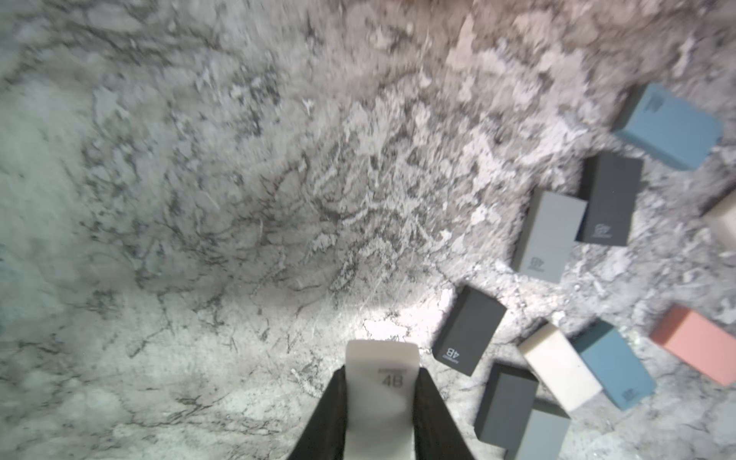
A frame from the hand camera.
<question>Does the width of the white eraser at [553, 358] fall short of 4.6 cm? True or false?</question>
<answer>true</answer>
<question>To get to the dark grey eraser at [473, 320] in this view, which way must the black eraser at [611, 173] slide, left or right?</question>
<answer>left</answer>
<question>Going by the photo, to move the blue-grey eraser at [611, 361] to where the dark grey eraser at [473, 320] is, would you go right or left?</question>
<answer>left</answer>
